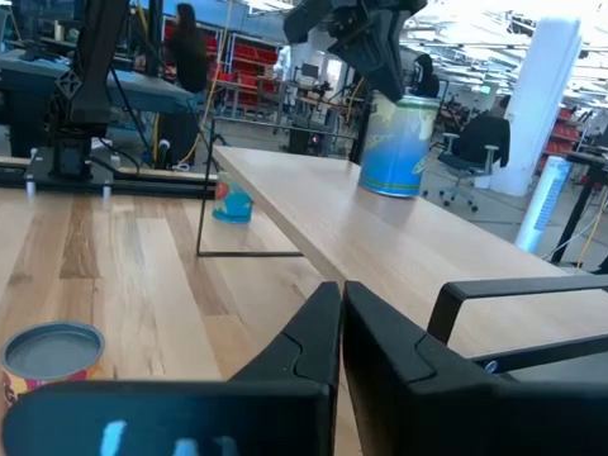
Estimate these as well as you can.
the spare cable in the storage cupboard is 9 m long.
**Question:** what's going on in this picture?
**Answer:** a robot arm is reaching over a raised wooden shelf with a can on it, above a wooden tabletop with more cans, in a big workshop-like room.

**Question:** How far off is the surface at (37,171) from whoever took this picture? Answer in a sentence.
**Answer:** Along the camera's viewing axis, the surface at (37,171) is 65.9 cm out.

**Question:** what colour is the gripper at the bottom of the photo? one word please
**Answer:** black

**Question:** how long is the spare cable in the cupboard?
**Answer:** 9 m

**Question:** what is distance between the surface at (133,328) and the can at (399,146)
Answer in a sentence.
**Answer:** The segment joining the surface at (133,328) and the can at (399,146) has a length of 30.9 cm.

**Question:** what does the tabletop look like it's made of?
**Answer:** wood planks

